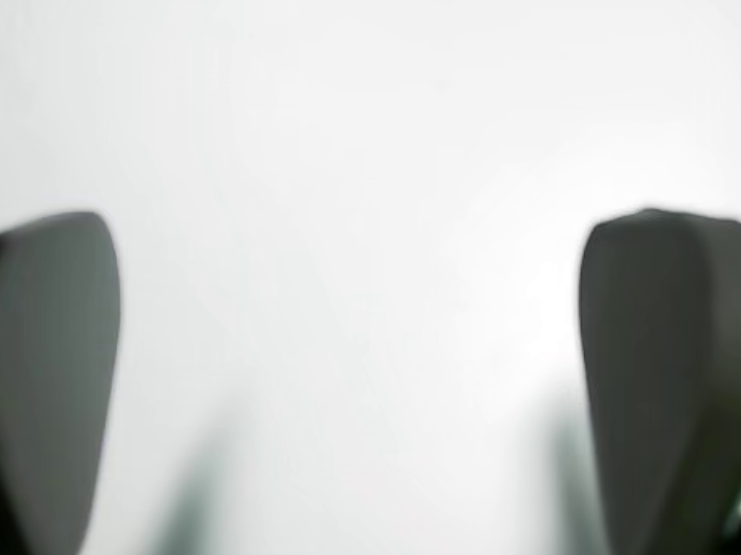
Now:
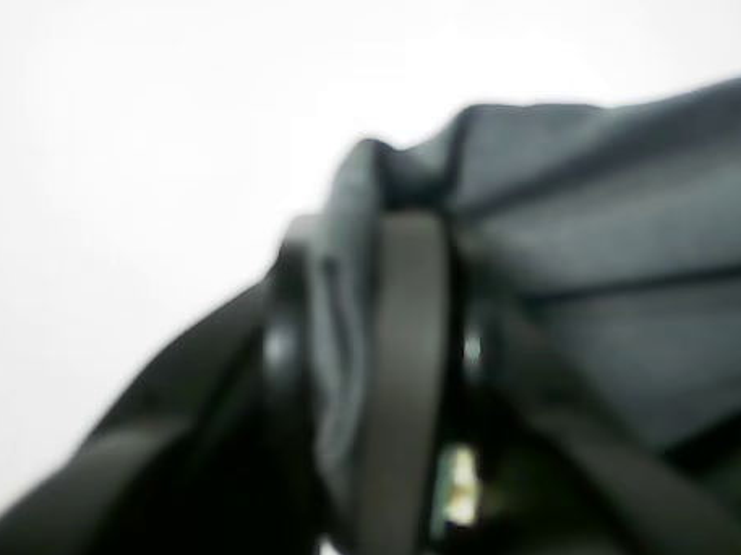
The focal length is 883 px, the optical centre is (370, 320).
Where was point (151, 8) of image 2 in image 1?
out of view
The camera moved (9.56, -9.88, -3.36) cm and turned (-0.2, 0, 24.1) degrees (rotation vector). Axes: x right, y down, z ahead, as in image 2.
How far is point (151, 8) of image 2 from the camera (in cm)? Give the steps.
In image 1: out of view, so can't triangulate
Depth ~ 24.7 cm
